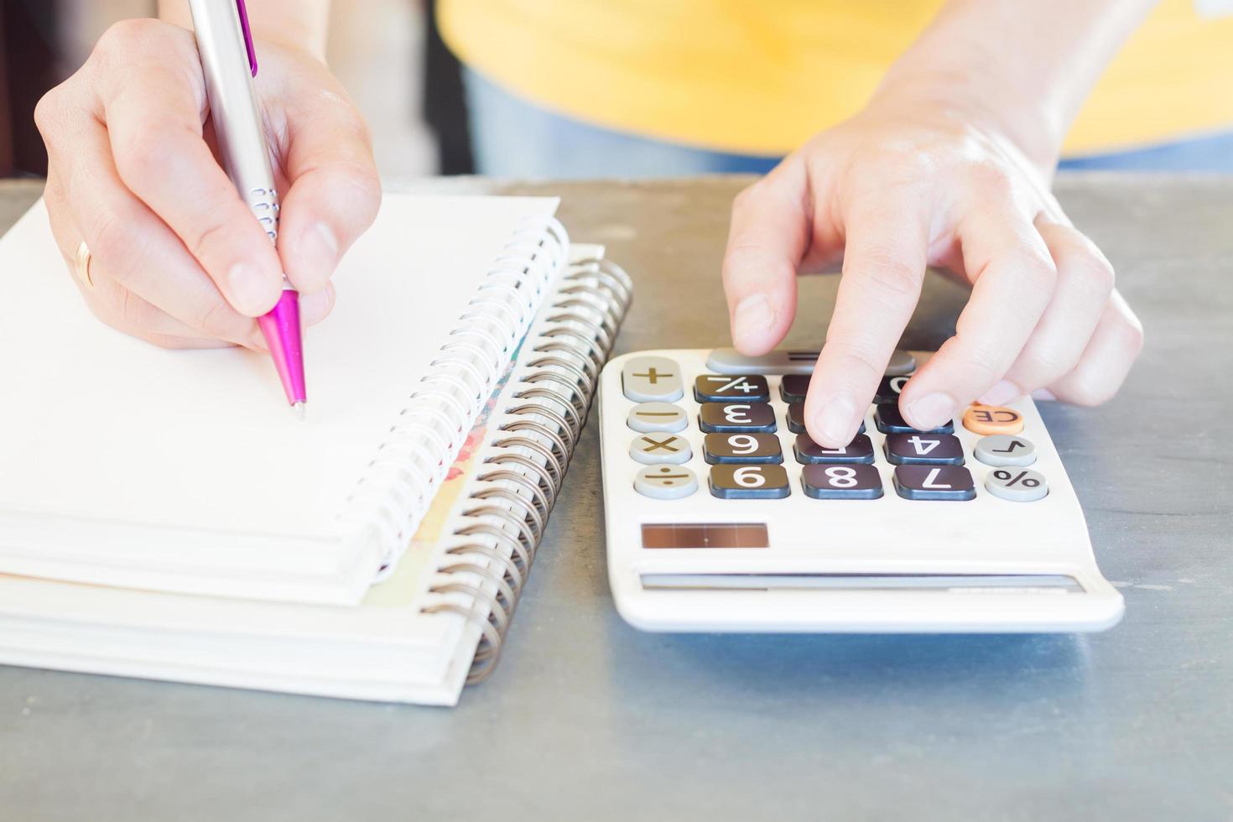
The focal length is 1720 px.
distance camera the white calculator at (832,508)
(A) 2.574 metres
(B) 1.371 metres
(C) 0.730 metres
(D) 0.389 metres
D
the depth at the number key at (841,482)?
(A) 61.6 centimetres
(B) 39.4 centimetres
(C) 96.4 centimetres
B
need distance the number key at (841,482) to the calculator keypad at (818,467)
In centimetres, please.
0.8 centimetres.
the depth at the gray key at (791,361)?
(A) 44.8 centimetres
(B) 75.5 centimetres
A
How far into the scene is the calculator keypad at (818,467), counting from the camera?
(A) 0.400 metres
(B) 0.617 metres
A
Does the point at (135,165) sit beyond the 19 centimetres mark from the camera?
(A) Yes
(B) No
A
